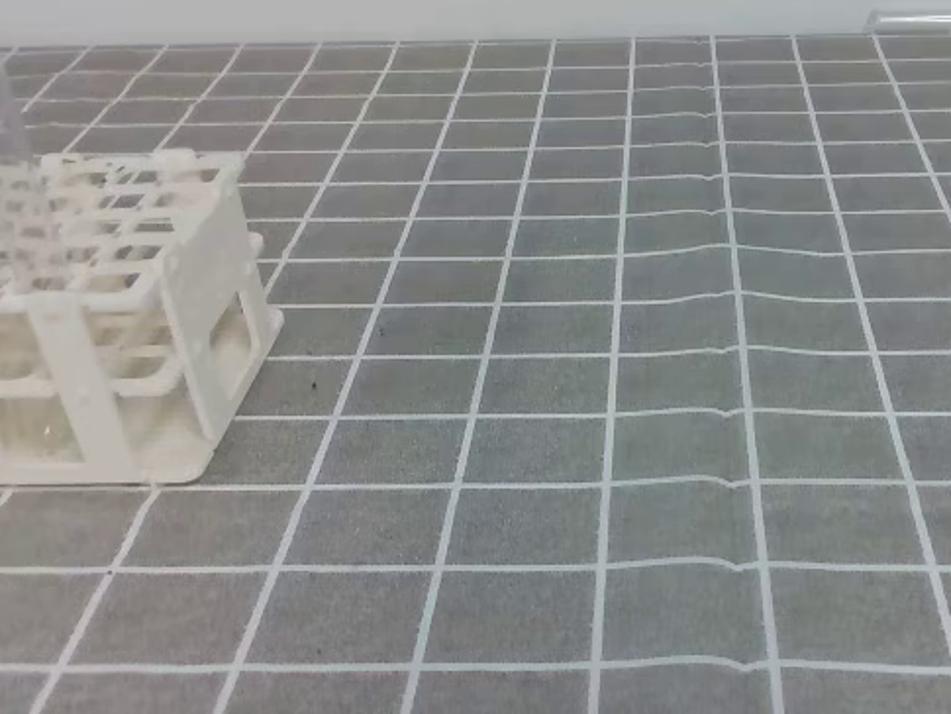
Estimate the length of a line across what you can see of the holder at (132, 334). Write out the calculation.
True size ≈ 11.3 cm
Edge pixels: (140, 155), (140, 483)
Size in the image = 483 - 155 = 328 px
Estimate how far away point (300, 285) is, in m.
0.488
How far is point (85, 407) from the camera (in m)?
0.367
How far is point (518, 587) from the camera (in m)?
0.339
